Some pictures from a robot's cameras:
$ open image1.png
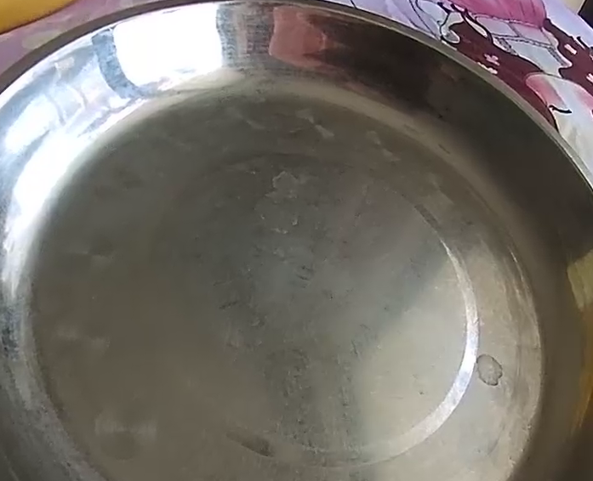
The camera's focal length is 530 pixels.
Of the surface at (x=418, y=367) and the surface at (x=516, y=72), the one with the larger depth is the surface at (x=516, y=72).
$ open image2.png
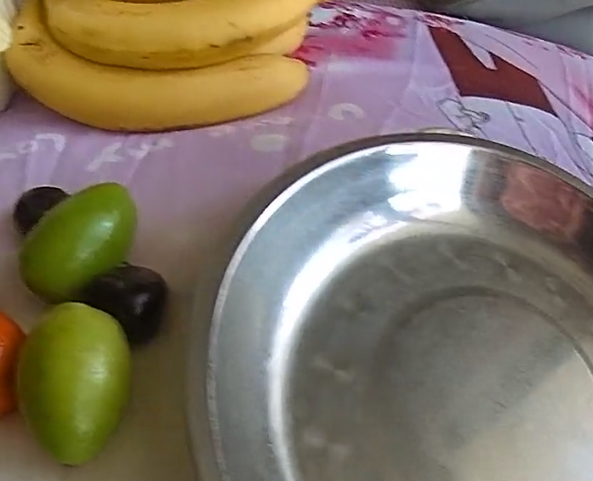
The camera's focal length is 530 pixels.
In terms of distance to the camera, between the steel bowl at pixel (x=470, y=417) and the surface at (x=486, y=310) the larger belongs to the surface at (x=486, y=310).
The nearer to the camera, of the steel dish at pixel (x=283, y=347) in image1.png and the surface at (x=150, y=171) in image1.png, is the steel dish at pixel (x=283, y=347) in image1.png.
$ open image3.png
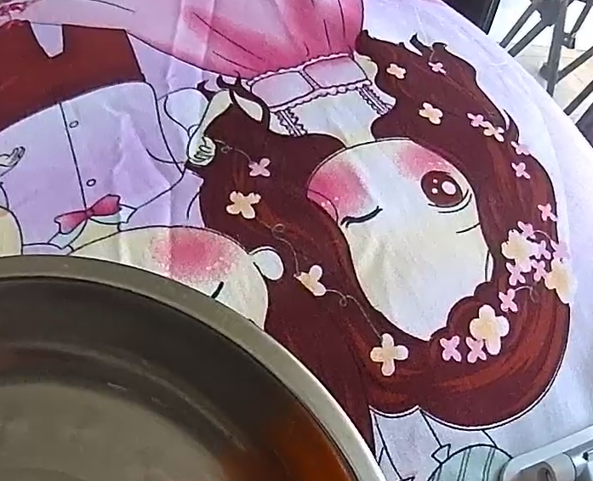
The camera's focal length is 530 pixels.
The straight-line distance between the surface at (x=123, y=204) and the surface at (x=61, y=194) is 2.9 cm.
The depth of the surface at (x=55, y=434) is 14.5 cm.
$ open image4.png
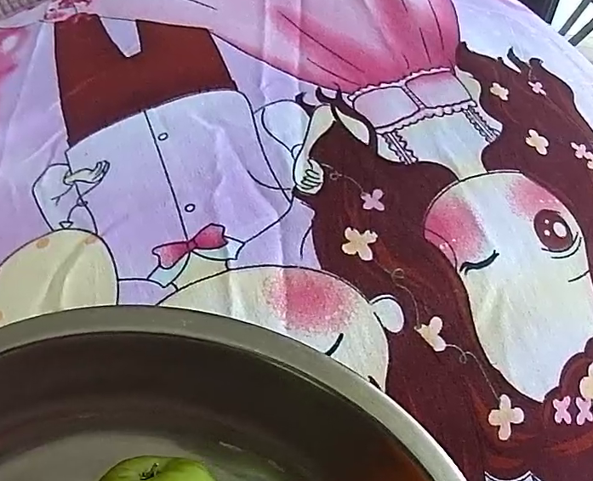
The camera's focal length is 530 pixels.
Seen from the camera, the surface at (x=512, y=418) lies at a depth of 15.6 cm.
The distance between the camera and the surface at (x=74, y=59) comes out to 25.1 cm.
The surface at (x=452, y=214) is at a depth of 19.6 cm.
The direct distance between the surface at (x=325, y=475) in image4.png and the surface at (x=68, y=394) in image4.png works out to 8.2 cm.
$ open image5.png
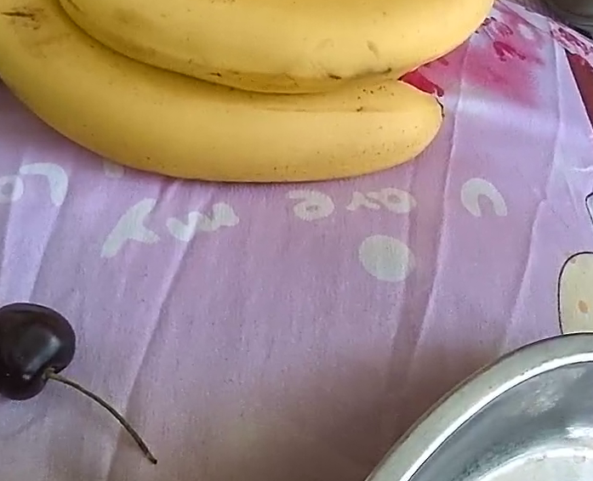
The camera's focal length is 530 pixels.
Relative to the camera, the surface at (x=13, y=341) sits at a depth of 12.1 cm.
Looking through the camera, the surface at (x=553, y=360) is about 13.6 cm away.
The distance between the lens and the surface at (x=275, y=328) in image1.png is 15.2 cm.
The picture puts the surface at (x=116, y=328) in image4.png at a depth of 13.7 cm.
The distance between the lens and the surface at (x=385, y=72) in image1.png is 21.2 cm.
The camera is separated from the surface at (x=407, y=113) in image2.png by 30.3 cm.
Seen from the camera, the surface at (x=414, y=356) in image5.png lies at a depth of 15.6 cm.
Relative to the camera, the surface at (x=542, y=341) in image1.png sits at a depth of 17.3 cm.
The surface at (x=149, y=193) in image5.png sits 17.2 cm from the camera.
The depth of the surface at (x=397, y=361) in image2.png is 19.0 cm.
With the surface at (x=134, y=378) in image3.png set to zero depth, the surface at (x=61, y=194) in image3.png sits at 4.4 cm.
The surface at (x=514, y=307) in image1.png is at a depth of 17.9 cm.
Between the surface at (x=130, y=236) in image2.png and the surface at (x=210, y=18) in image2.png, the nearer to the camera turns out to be the surface at (x=130, y=236) in image2.png.
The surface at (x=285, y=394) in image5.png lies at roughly 14.3 cm from the camera.
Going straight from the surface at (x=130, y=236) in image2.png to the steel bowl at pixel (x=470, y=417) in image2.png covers 14.6 cm.
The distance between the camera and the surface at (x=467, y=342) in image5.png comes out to 16.2 cm.
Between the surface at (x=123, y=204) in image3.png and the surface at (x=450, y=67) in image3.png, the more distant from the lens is the surface at (x=450, y=67) in image3.png.
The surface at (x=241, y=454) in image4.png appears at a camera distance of 14.5 cm.
